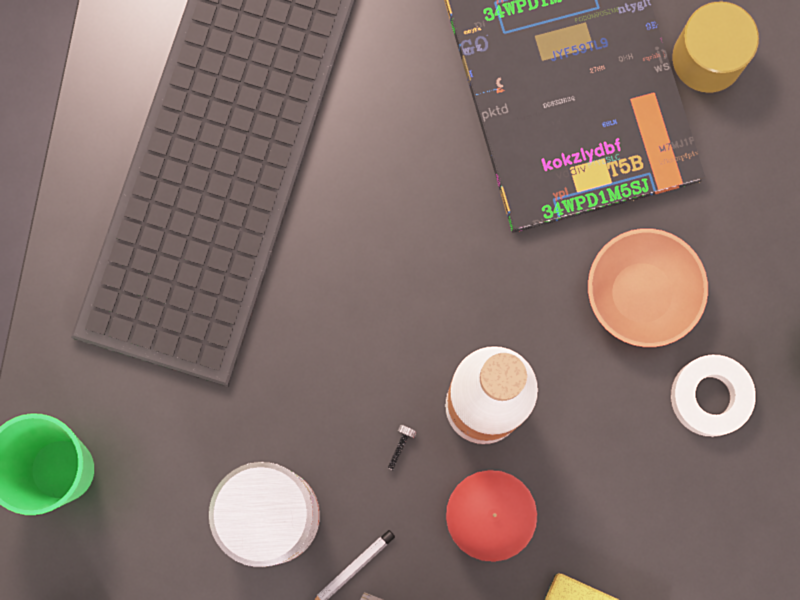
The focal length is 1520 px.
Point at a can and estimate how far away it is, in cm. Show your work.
Location: (263, 514)
Opposite edges: (215, 491), (312, 540)
Span in the image = √((312 - 215)² + (540 - 491)²) = 109 px
Real span ≈ 8.0 cm
Distance = focal length · real span / span in the image = 1520 · 8.0 / 109 = 111.6 cm
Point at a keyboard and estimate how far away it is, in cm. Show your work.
Location: (212, 182)
Opposite edges: (137, 144), (291, 194)
Span in the image = √((291 - 137)² + (194 - 144)²) = 162 px
Real span ≈ 13.1 cm
Distance = focal length · real span / span in the image = 1520 · 13.1 / 162 = 122.9 cm
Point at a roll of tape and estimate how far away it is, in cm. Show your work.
Location: (732, 381)
Opposite edges: (673, 408), (752, 382)
Span in the image = √((752 - 673)² + (408 - 382)²) = 83 px
Real span ≈ 6.5 cm
Distance = focal length · real span / span in the image = 1520 · 6.5 / 83 = 119.0 cm
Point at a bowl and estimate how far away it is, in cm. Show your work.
Location: (648, 287)
Opposite edges: (588, 288), (707, 288)
Span in the image = 707 - 588 = 119 px
Real span ≈ 9.3 cm
Distance = focal length · real span / span in the image = 1520 · 9.3 / 119 = 118.8 cm
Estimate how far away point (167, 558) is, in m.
1.184
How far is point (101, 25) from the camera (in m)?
1.250
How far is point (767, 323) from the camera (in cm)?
121.4
